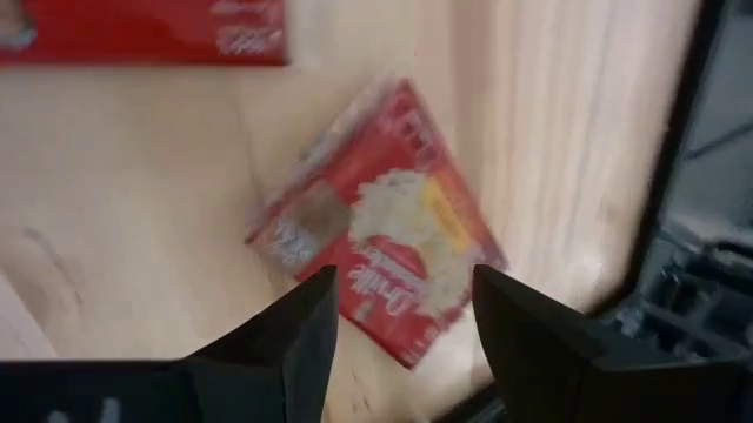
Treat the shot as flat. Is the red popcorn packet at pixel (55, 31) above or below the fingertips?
above
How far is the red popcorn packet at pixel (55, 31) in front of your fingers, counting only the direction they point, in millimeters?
14 millimeters
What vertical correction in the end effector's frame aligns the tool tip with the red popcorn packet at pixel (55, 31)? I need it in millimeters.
66 millimeters up
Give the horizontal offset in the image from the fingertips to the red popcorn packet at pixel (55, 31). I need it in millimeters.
95 millimeters left
